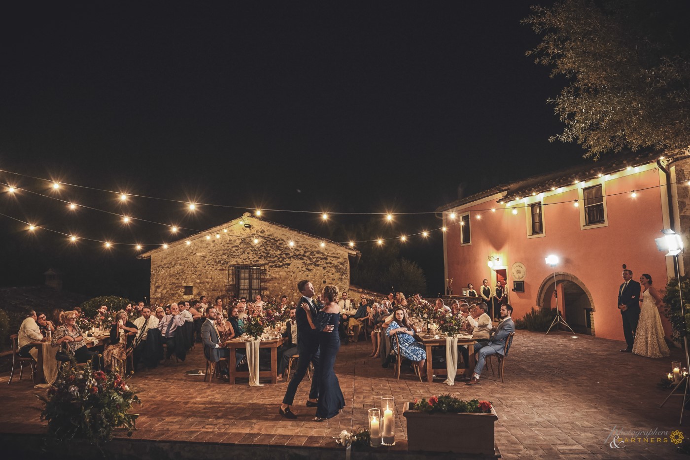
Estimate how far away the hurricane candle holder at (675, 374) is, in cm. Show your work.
Edges: (675, 361), (677, 383)
Physical span ≈ 31.4 cm
Span in pixels = √((677 − 675)² + (383 − 361)²) = 22 px
Focal length ≈ 430 px
Depth = focal length × physical span ÷ span in pixels = 430 × 31.4 ÷ 22 = 613.7 cm
